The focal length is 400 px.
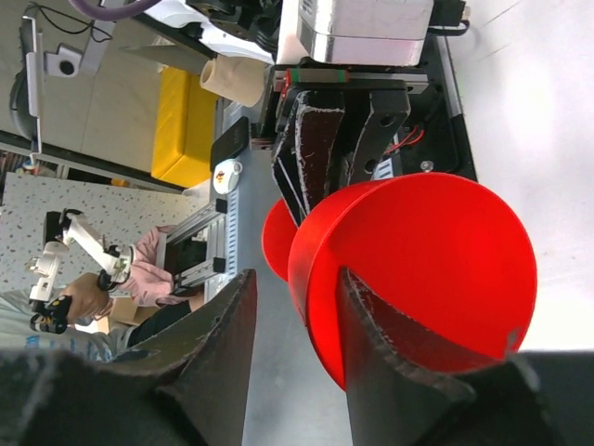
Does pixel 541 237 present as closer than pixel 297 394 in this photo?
Yes

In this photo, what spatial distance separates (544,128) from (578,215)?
0.294 ft

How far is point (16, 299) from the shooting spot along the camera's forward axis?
105.9 centimetres

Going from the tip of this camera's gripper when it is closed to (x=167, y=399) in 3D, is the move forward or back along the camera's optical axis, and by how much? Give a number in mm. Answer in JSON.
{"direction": "back", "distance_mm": 102}

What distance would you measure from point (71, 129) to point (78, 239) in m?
1.754

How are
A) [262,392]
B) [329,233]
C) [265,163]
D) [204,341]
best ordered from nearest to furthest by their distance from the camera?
[204,341]
[329,233]
[262,392]
[265,163]

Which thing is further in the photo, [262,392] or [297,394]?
[262,392]

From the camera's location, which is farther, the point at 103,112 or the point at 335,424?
the point at 103,112

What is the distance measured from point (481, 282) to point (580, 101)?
0.299 meters

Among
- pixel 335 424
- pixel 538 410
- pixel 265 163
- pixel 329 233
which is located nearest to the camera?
pixel 538 410

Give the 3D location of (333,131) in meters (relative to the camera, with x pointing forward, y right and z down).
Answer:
(0.205, 0.019, -0.047)

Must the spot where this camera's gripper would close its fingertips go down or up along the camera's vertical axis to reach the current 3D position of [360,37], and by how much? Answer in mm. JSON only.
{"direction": "up", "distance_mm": 85}

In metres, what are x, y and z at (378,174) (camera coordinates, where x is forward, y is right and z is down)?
(0.527, 0.107, -0.064)

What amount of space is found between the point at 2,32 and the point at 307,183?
9.132 ft

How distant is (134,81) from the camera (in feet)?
8.807

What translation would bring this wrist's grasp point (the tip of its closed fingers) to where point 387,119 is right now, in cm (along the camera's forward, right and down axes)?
(5.7, 4.7, -7.3)

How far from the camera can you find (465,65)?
17.81 inches

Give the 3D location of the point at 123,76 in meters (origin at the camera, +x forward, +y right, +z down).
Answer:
(2.644, -1.142, -0.964)

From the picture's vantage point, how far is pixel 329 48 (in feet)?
0.478

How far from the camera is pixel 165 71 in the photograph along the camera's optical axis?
9.272 ft

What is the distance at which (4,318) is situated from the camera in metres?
1.010

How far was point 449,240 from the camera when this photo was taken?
0.148 metres

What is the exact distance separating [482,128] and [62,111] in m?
2.565

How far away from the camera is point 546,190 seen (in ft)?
1.172

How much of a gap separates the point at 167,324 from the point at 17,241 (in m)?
1.514

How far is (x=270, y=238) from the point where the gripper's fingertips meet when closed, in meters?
0.144

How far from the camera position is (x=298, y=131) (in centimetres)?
20.4
